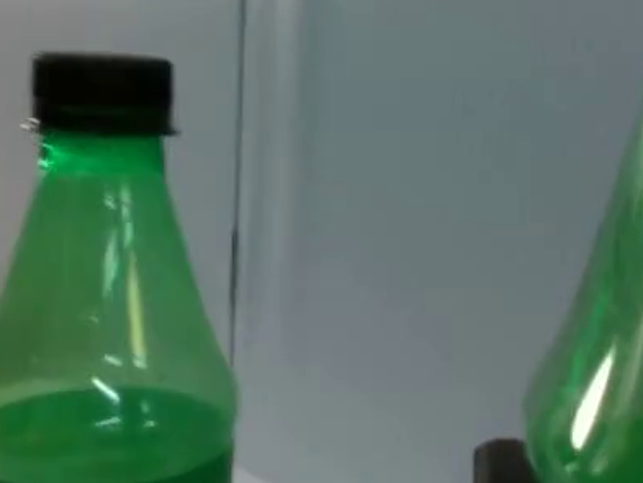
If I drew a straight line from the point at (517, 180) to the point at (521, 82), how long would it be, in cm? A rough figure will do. 4 cm.
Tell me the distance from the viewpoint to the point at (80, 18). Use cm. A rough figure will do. 70 cm.
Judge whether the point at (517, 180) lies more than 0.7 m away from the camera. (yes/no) No.
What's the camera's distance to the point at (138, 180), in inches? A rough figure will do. 8 in.
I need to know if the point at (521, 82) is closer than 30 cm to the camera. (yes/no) No.
